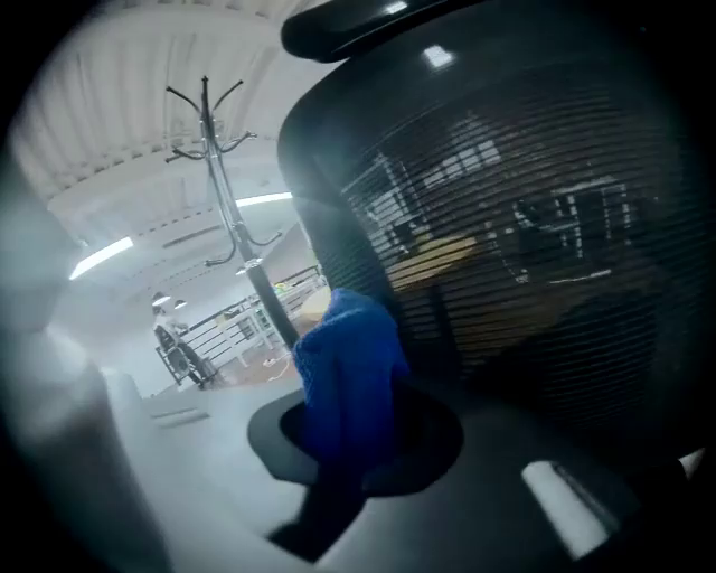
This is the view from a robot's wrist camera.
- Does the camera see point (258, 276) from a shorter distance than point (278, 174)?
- Yep
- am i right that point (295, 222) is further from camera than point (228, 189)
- Yep
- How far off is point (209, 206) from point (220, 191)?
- 368.0 cm
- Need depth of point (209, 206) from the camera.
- 257.6 cm
